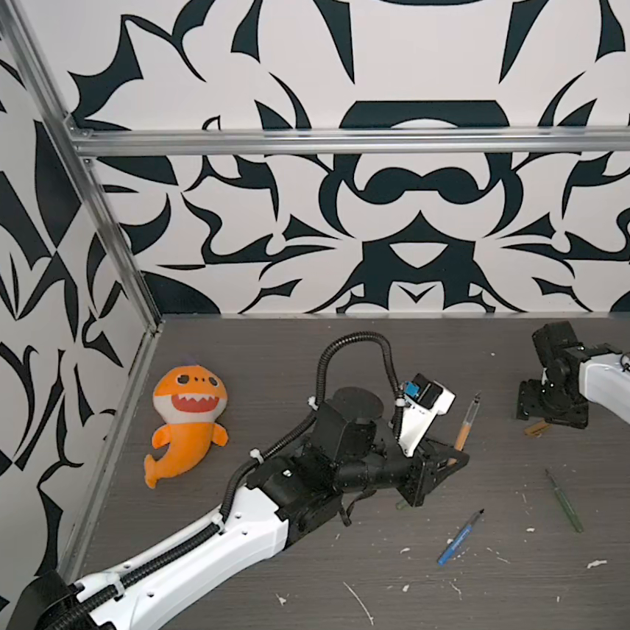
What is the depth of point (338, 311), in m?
1.29
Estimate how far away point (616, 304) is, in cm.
128.1
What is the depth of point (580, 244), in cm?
116.5
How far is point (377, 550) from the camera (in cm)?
90.4
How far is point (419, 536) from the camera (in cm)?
91.6
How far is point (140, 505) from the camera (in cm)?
95.7
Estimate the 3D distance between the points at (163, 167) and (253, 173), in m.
0.16
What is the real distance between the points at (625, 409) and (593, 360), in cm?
9.6
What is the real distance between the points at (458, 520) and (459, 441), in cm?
26.7
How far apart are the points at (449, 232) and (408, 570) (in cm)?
65.6
